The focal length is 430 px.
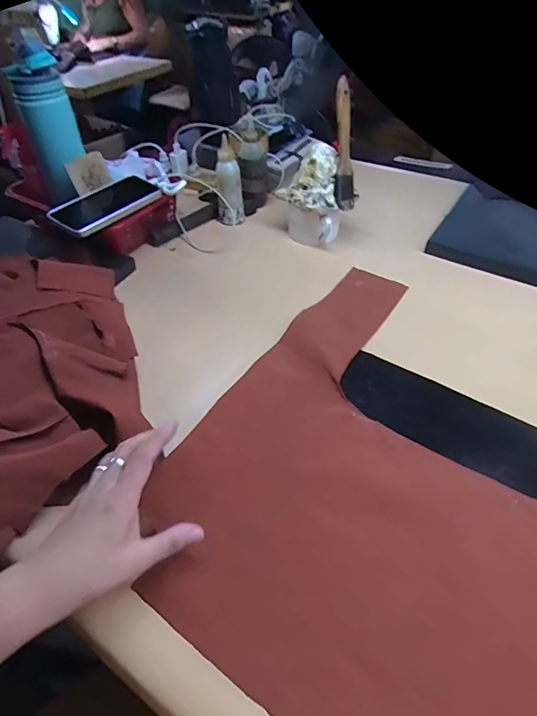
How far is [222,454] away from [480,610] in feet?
0.81

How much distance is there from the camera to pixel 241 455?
1.350 ft

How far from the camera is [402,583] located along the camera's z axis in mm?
359

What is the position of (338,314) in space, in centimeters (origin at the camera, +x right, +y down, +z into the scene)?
(9.4, -5.8, 57.4)

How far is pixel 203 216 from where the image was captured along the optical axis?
0.74 meters

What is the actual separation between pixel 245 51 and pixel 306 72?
1.28 metres

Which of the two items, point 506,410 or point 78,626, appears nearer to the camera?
point 78,626

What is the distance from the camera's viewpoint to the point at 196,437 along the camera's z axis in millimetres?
408

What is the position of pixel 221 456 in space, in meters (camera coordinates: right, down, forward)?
(-0.044, 0.093, 0.405)

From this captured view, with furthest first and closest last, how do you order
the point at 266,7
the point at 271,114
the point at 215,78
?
the point at 266,7 → the point at 271,114 → the point at 215,78

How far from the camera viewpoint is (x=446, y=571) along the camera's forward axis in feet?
1.18

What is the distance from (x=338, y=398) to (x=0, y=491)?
1.104 ft

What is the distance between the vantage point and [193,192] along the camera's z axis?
0.78 metres

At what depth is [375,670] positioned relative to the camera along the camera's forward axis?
0.33 metres

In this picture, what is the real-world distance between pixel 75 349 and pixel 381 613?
16.14 inches

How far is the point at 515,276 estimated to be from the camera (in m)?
0.62

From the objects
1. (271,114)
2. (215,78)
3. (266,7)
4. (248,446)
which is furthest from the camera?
(266,7)

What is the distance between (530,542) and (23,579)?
40.3 centimetres

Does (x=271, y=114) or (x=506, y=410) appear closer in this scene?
(x=506, y=410)

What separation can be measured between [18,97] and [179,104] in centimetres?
158.2

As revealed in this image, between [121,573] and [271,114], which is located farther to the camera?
[271,114]

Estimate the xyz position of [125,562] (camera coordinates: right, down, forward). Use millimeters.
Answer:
(-112, 160, 334)

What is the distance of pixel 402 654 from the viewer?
0.34 meters
